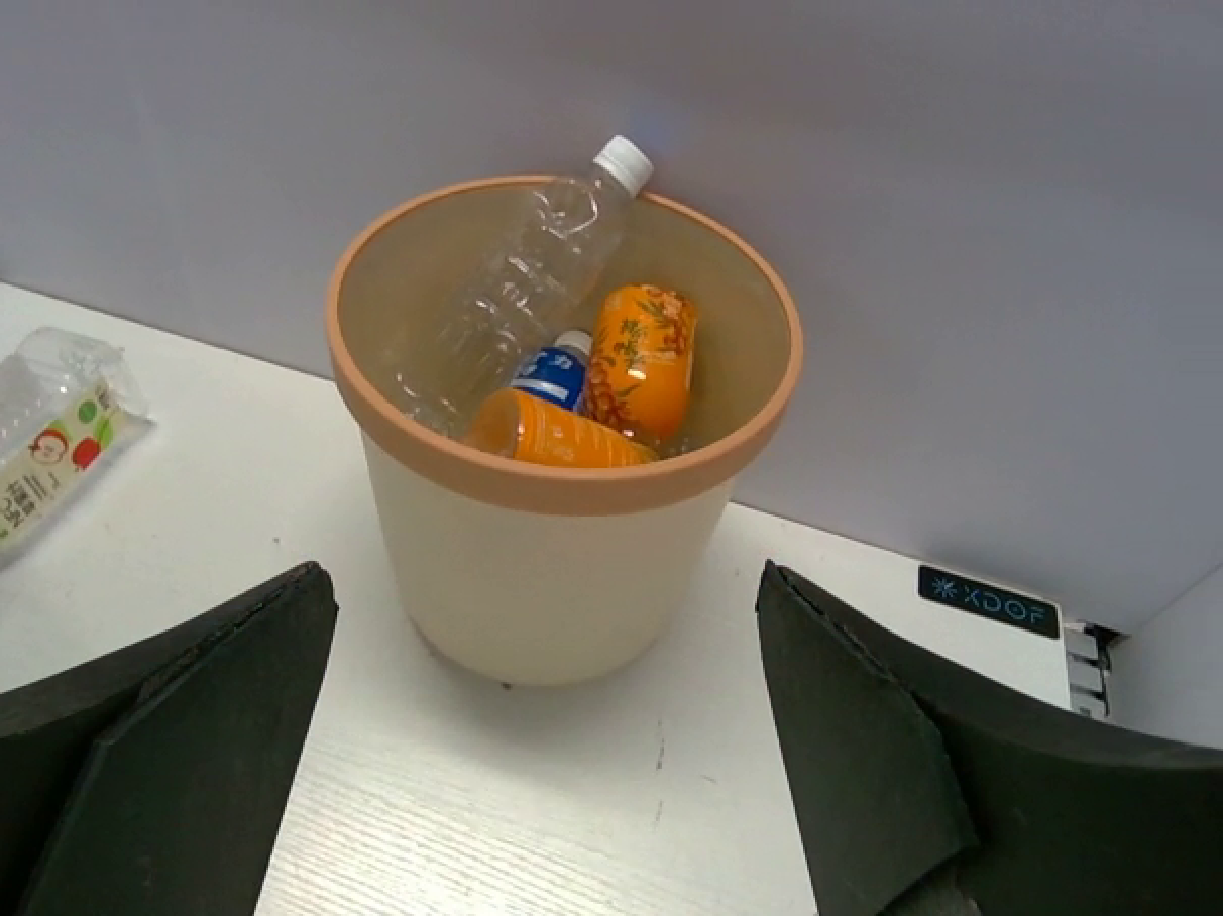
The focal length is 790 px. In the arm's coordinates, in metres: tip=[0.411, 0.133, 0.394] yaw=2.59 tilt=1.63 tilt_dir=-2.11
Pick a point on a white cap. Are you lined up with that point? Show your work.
White cap: pixel (624, 164)
Where the gripper would land if lowered straight down: below the picture
Error right in the picture ≈ 0.036 m
Error up in the picture ≈ 0.351 m
Picture right, in the arm's axes = (cos(yaw), sin(yaw)) = (cos(2.59), sin(2.59)) = (-0.852, 0.524)
Picture up, in the arm's axes = (-sin(yaw), cos(yaw)) = (-0.524, -0.852)
Move = error right · picture right + error up · picture up = 0.036 · (-0.852, 0.524) + 0.351 · (-0.524, -0.852) = (-0.215, -0.280) m
Goal = tip + move = (0.411, 0.133) + (-0.215, -0.280) = (0.196, -0.147) m
Length of the move = √((-0.215)² + (-0.280)²) = 0.353 m
Lined up (within 0.02 m)? 0.353 ≥ 0.02, so no
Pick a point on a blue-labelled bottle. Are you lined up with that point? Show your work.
Blue-labelled bottle: pixel (553, 372)
Where the gripper would land if lowered straight down: below the picture
Error right in the picture ≈ 0.006 m
Error up in the picture ≈ 0.300 m
Picture right, in the arm's axes = (cos(yaw), sin(yaw)) = (cos(2.59), sin(2.59)) = (-0.852, 0.524)
Picture up, in the arm's axes = (-sin(yaw), cos(yaw)) = (-0.524, -0.852)
Move = error right · picture right + error up · picture up = 0.006 · (-0.852, 0.524) + 0.300 · (-0.524, -0.852) = (-0.162, -0.252) m
Goal = tip + move = (0.411, 0.133) + (-0.162, -0.252) = (0.249, -0.119) m
Length of the move = √((-0.162)² + (-0.252)²) = 0.300 m
Lined up (within 0.02 m)? 0.300 ≥ 0.02, so no
